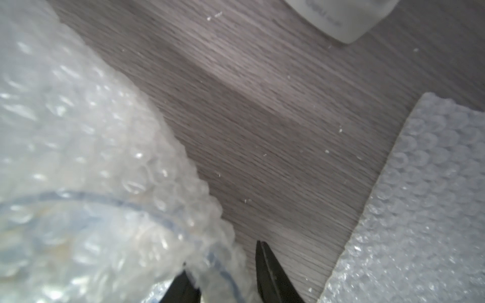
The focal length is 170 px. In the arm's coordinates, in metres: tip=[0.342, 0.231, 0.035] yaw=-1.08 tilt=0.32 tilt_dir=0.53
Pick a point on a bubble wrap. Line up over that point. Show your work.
Bubble wrap: pixel (413, 256)
Going straight down, the gripper lands at: (237, 229)
Offset right in the image ≈ 0.117 m
Offset up in the image ≈ -0.015 m
Image right, in the arm's axes = (cos(yaw), sin(yaw)) = (cos(-1.08), sin(-1.08)) = (0.471, -0.882)
Image up, in the arm's axes = (-sin(yaw), cos(yaw)) = (0.882, 0.471)
Move = offset right × image right + offset up × image up = 0.117 × (0.471, -0.882) + (-0.015) × (0.882, 0.471) = (0.042, -0.110) m
Goal = tip + move = (0.342, 0.231) + (0.042, -0.110) = (0.384, 0.121) m
Length of the move = √(0.042² + (-0.110)²) = 0.118 m
Lined up before the move (within 0.02 m)? 0.118 ≥ 0.02, so no
